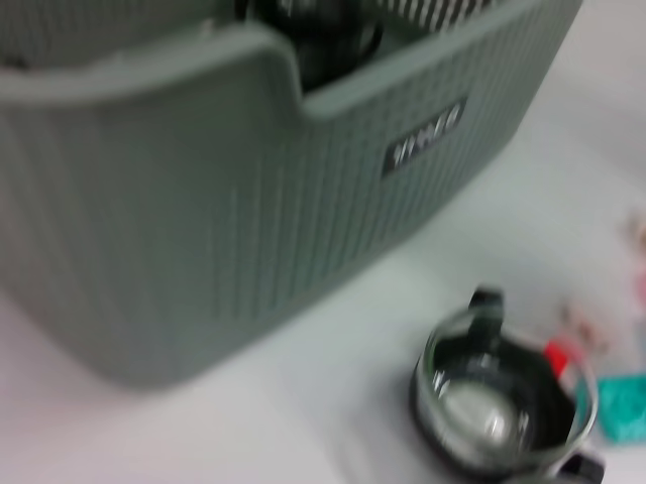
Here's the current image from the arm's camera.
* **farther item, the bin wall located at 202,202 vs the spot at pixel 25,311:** The spot at pixel 25,311.
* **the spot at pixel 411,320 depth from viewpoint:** 335 mm.
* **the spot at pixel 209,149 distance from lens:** 185 mm.
